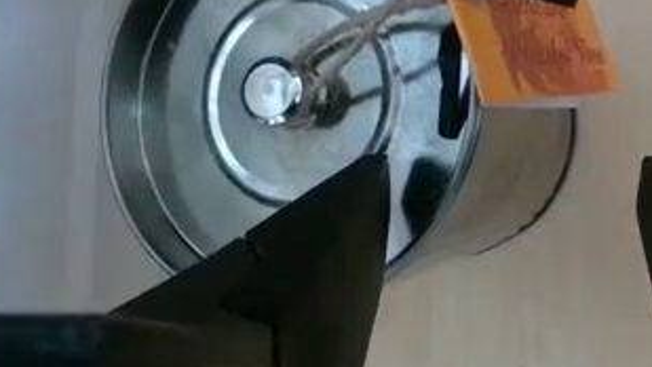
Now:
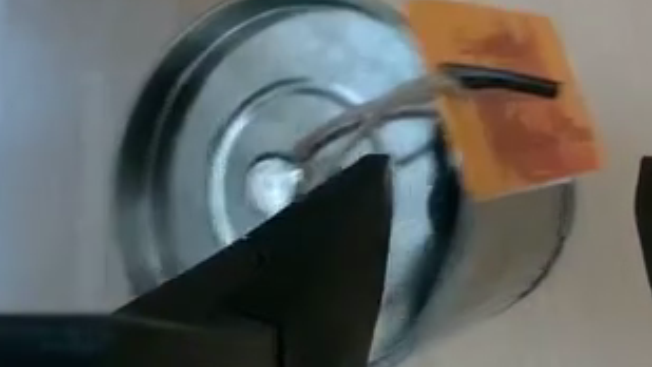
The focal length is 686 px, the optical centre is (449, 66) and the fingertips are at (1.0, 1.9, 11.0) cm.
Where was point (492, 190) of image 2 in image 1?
[502, 98]
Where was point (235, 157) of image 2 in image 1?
[234, 64]
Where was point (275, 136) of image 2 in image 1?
[276, 43]
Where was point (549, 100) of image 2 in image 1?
[565, 11]
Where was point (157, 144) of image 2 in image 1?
[152, 49]
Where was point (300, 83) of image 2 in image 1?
out of view
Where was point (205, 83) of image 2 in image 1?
out of view
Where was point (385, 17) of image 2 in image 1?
out of view
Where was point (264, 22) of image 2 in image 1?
out of view
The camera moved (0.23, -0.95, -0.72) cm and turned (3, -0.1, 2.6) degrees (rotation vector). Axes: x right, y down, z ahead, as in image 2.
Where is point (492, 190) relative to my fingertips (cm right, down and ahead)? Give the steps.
Same point in image 1: (502, 98)
Lens distortion: small
With the camera's turn undone = (502, 98) rotated by (-3, 0.1, -2.6) degrees = (506, 132)
Parallax in y = 132 − 190 = -58 px
Pixels from centre = 132 − 66 = 66 px
Depth = (focal length × move down − pixels from centre × move ahead) / parallax = (686 × (-0.95) − 66 × (-0.72)) / (-58) = (-651.7 − (-47.52)) / (-58) = -604.18 / (-58) = 10.4 cm
Right of the camera = (x − centre x) × depth / focal length = (492 − 449) × 10.4 / 686 = 0.7 cm
Down from the camera = (y − centre y) × depth / focal length = (190 − 66) × 10.4 / 686 = 1.9 cm
From the fingertips = (right, down, depth) − fingertips = (0.7, 1.9, 10.4) − (1.0, 1.9, 11.0) = (-0.3, 0.0, -0.6) cm
Between the fingers? yes
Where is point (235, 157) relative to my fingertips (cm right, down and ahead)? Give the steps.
Same point in image 1: (234, 64)
Lens distortion: small
With the camera's turn undone = (234, 64) rotated by (-3, 0.1, -2.6) degrees = (236, 110)
Parallax in y = 110 − 157 = -47 px
Pixels from centre = 110 − 66 = 44 px
Depth = (focal length × move down − pixels from centre × move ahead) / parallax = (686 × (-0.95) − 44 × (-0.72)) / (-47) = (-651.7 − (-31.68)) / (-47) = -620.02 / (-47) = 13.2 cm
Right of the camera = (x − centre x) × depth / focal length = (235 − 449) × 13.2 / 686 = -4.1 cm
Down from the camera = (y − centre y) × depth / focal length = (157 − 66) × 13.2 / 686 = 1.8 cm
From the fingertips = (right, down, depth) − fingertips = (-4.1, 1.8, 13.2) − (1.0, 1.9, 11.0) = (-5.1, -0.1, 2.2) cm
Between the fingers? no
